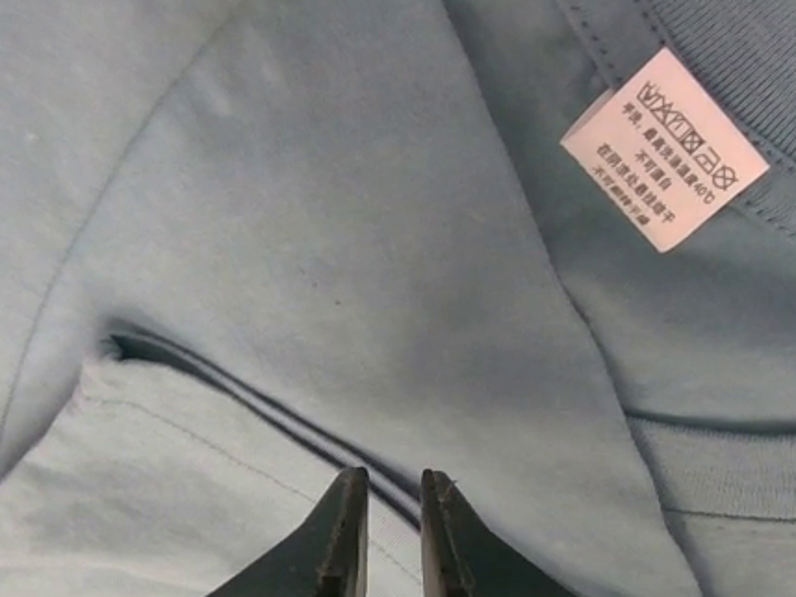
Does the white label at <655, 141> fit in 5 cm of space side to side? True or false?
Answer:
true
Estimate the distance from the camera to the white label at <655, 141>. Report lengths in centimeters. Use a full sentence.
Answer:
The camera sees the white label at <655, 141> at a depth of 10.9 cm.
